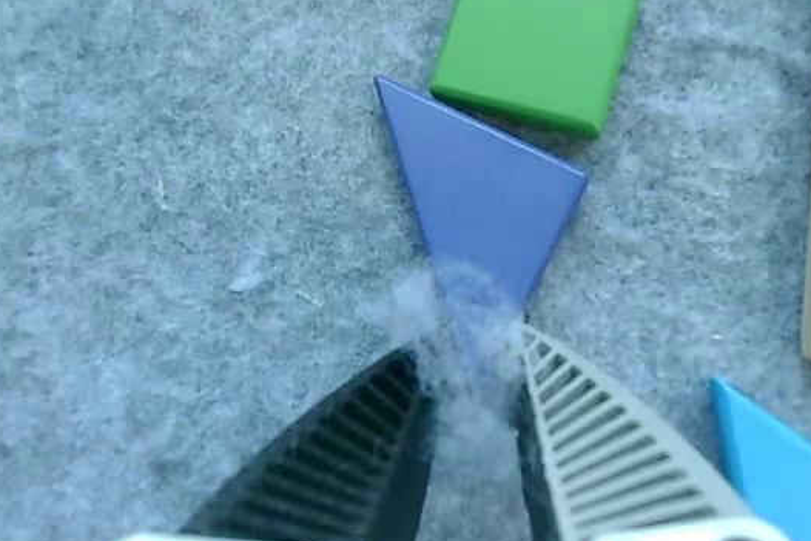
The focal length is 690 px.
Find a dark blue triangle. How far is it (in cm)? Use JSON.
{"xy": [484, 190], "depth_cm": 13.0}
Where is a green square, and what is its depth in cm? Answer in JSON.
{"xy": [537, 26], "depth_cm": 13.3}
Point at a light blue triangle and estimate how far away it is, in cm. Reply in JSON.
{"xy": [810, 487], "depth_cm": 11.7}
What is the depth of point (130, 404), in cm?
14.0
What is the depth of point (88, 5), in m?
0.154
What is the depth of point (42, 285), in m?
0.146
